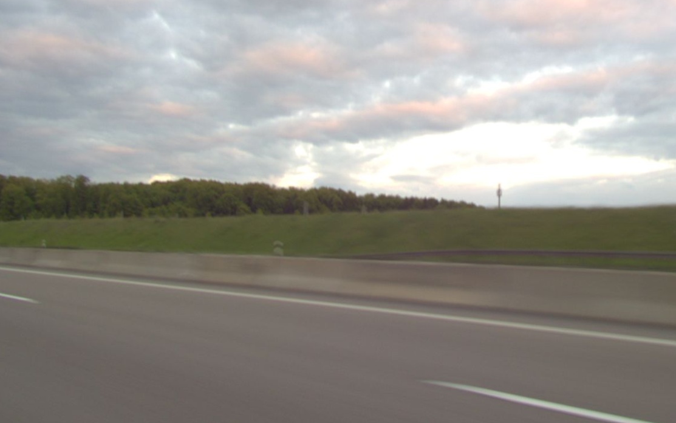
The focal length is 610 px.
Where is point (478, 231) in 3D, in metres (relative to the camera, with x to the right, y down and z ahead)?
(9.29, 1.29, 39.09)

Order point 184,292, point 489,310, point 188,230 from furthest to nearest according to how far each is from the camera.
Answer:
point 188,230 > point 184,292 > point 489,310

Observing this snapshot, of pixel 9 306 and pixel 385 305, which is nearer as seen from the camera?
pixel 385 305

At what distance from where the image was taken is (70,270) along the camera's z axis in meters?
26.2

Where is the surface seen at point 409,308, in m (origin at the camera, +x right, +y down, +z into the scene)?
(1.42, 1.84, 11.74)

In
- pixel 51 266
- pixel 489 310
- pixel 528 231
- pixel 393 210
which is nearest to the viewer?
pixel 489 310

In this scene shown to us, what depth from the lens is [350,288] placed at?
45.4ft

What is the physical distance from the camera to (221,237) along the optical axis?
61.7 metres

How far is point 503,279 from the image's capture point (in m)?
11.0

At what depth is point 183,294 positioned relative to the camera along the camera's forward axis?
52.0 feet

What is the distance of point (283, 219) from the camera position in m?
58.7

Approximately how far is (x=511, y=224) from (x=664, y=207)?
922 cm

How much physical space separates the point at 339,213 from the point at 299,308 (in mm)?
41316

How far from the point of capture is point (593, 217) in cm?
3470

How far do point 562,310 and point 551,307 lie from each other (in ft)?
0.66

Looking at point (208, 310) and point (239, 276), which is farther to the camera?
point (239, 276)

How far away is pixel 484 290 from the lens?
11270 mm

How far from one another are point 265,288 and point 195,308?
3583 millimetres

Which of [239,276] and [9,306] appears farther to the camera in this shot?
[239,276]

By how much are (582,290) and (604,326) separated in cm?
92

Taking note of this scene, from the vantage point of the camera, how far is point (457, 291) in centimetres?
1168

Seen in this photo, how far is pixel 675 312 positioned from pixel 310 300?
757 cm

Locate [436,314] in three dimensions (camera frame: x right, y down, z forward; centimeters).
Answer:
(178, 180, 1075)
